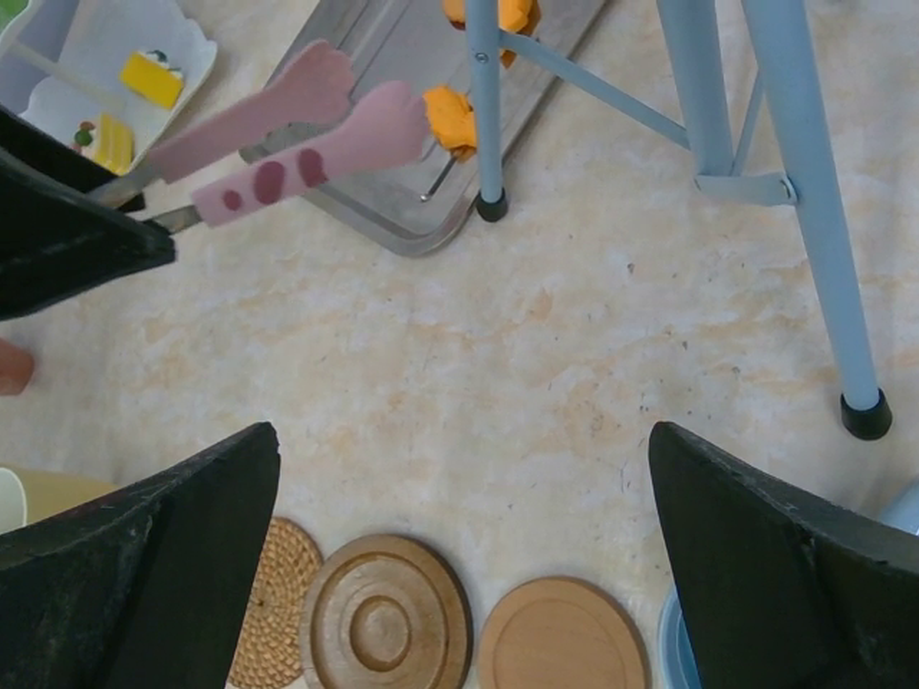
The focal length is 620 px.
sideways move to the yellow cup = Left by 29.7 centimeters.
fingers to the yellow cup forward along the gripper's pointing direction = 10.5 centimeters.
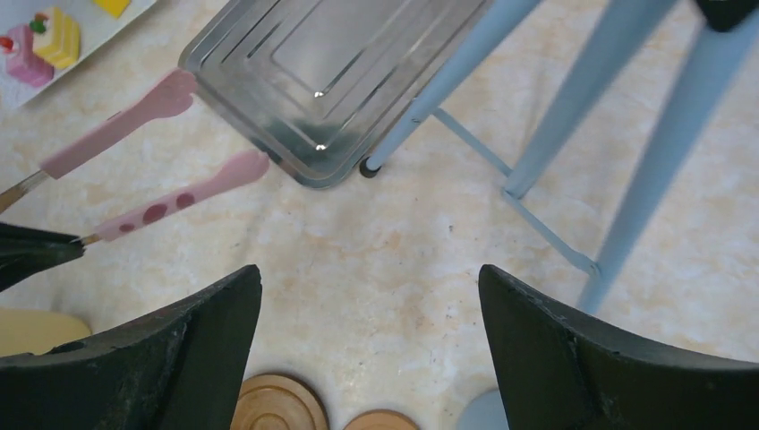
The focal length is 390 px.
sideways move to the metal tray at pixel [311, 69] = Left by 7.2 centimeters.
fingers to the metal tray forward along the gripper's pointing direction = 32.9 centimeters.
